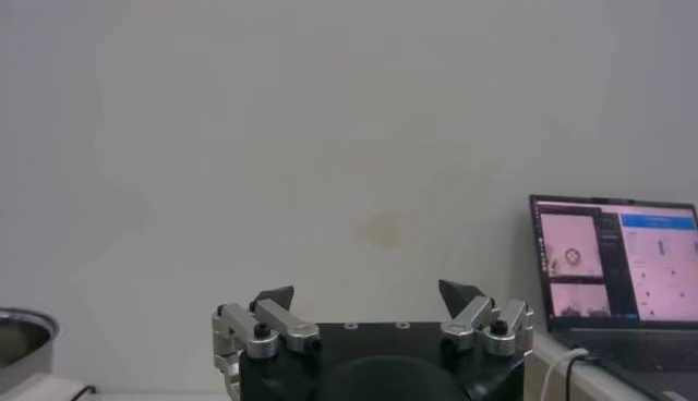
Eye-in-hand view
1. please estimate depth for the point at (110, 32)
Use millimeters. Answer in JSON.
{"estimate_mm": 664}
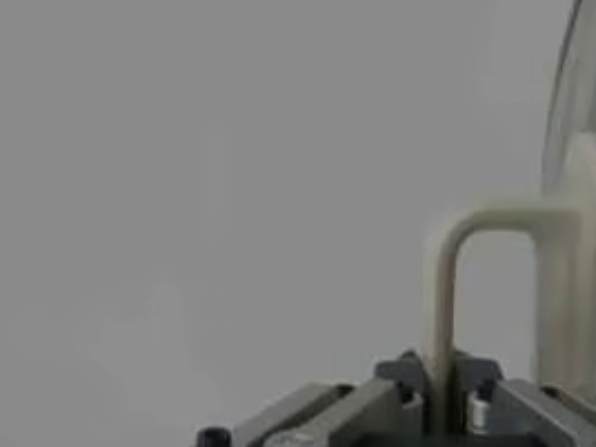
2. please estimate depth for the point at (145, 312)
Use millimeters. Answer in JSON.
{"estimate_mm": 589}
